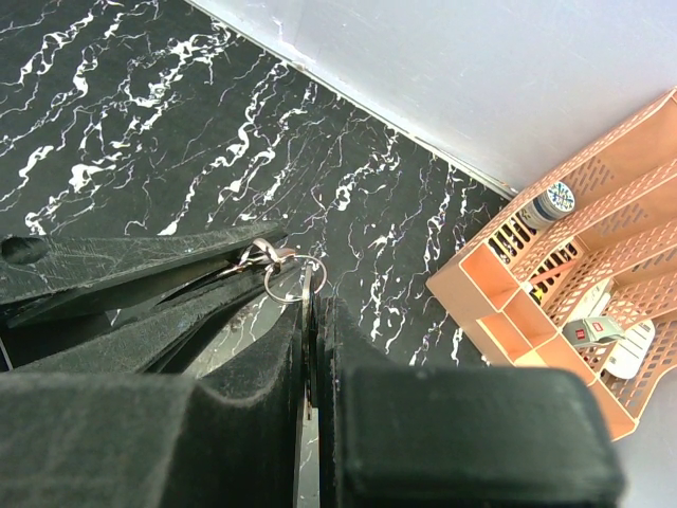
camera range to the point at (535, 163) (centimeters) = 71.8
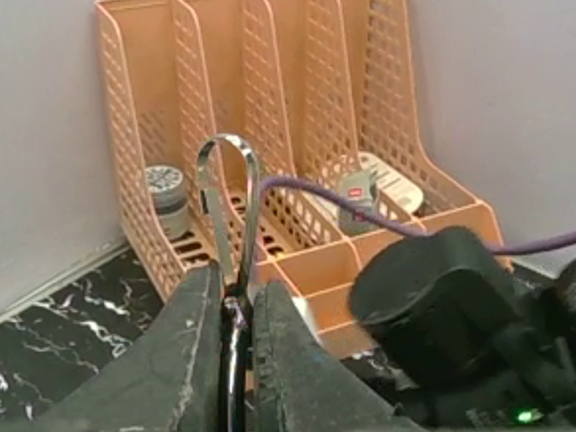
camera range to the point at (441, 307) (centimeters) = 36.0
